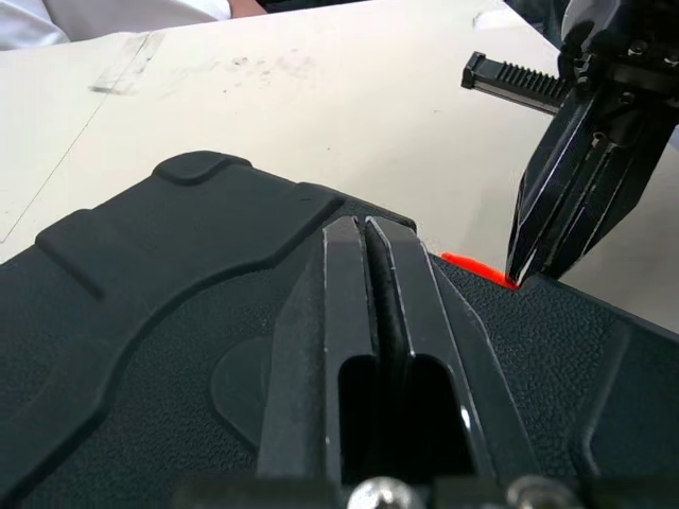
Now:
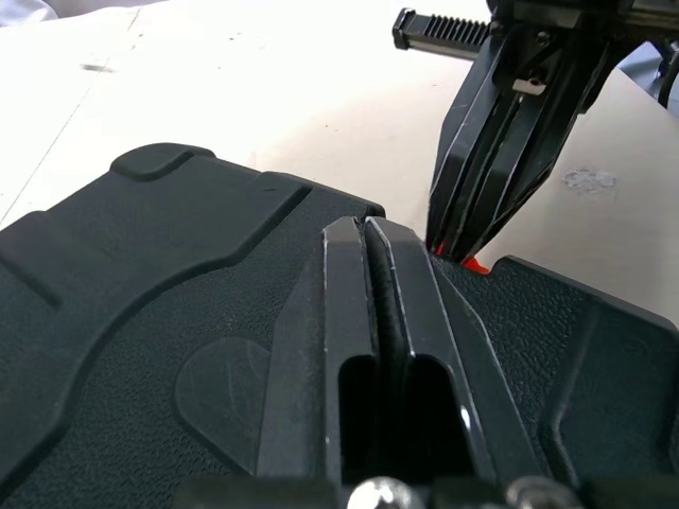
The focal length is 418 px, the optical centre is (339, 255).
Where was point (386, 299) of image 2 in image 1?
on the gripper
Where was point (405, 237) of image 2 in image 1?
on the gripper
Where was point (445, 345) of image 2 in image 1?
on the gripper
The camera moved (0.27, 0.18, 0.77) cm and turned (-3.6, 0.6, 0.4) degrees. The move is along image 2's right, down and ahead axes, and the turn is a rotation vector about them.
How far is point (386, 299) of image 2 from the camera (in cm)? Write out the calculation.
In image 1: it moves with the camera, so can't triangulate
Depth by eye ~ 6.6 cm
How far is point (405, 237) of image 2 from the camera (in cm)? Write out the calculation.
In image 1: it moves with the camera, so can't triangulate
Depth by eye ~ 7.9 cm
